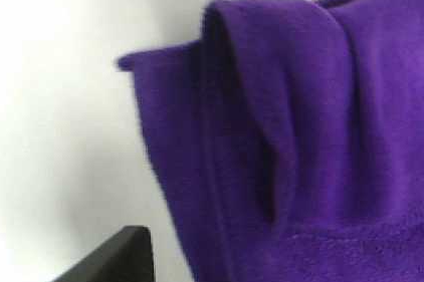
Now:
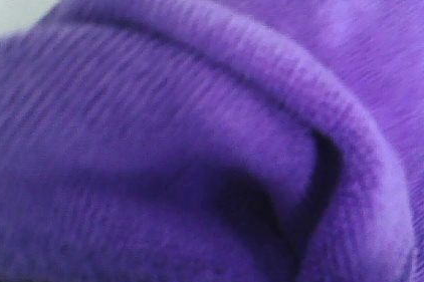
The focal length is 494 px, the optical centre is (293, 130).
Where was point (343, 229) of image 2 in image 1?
moved
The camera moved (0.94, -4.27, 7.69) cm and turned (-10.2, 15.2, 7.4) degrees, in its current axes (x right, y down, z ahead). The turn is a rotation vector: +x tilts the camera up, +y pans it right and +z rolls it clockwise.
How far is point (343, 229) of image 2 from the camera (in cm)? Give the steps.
Same point in image 1: it moved, so can't triangulate
Estimated depth ≈ 9.5 cm
